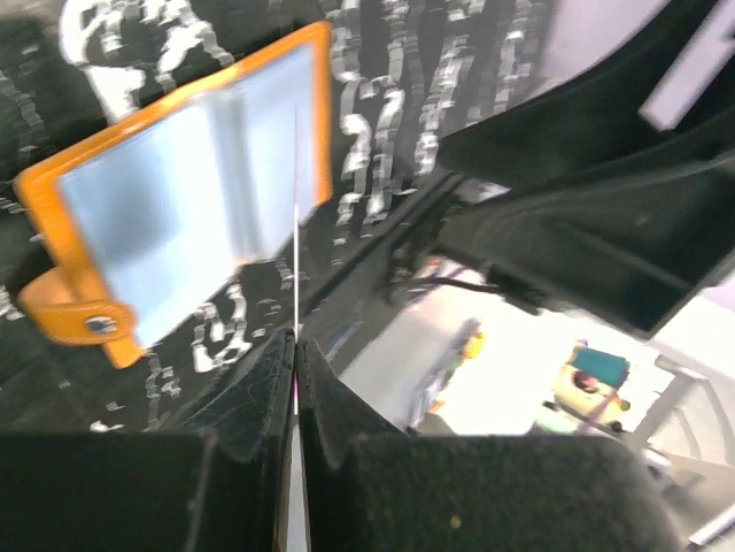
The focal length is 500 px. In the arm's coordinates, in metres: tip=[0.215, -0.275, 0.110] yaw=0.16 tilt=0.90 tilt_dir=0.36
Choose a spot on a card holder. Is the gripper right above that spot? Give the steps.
Card holder: at (159, 201)
Spot straight below the gripper: (121, 233)
Gap right in the image ≈ 0.019 m
Gap up in the image ≈ 0.005 m
Image right, in the arm's axes = (cos(yaw), sin(yaw)) = (cos(0.16), sin(0.16)) = (0.987, 0.159)
Image up, in the arm's axes = (-sin(yaw), cos(yaw)) = (-0.159, 0.987)
Move = gap right × image right + gap up × image up = 0.019 × (0.987, 0.159) + 0.005 × (-0.159, 0.987) = (0.018, 0.008) m
New position = tip + move = (0.215, -0.275) + (0.018, 0.008) = (0.233, -0.267) m
Length of the move = √(0.018² + 0.008²) = 0.01970 m
Lined up (within 0.02 m)? 0.01970 < 0.02, so yes
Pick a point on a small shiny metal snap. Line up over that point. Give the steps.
Small shiny metal snap: at (101, 324)
Spot straight below the gripper: (121, 233)
Gap right in the image ≈ -0.027 m
Gap up in the image ≈ -0.015 m
Image right, in the arm's axes = (cos(yaw), sin(yaw)) = (cos(0.16), sin(0.16)) = (0.987, 0.159)
Image up, in the arm's axes = (-sin(yaw), cos(yaw)) = (-0.159, 0.987)
Move = gap right × image right + gap up × image up = -0.027 × (0.987, 0.159) + (-0.015) × (-0.159, 0.987) = (-0.024, -0.019) m
New position = tip + move = (0.215, -0.275) + (-0.024, -0.019) = (0.191, -0.294) m
Length of the move = √((-0.024)² + (-0.019)²) = 0.031 m
Already lined up (within 0.02 m)? 0.031 ≥ 0.02, so no
